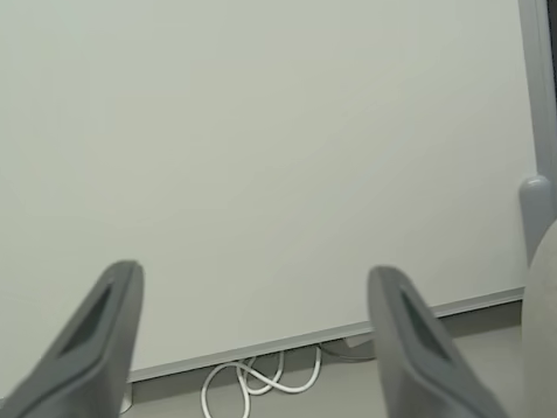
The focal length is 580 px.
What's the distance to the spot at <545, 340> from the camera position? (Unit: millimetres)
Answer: Around 432 mm
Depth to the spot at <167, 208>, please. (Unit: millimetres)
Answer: Around 767 mm
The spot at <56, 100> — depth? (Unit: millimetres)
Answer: Around 713 mm
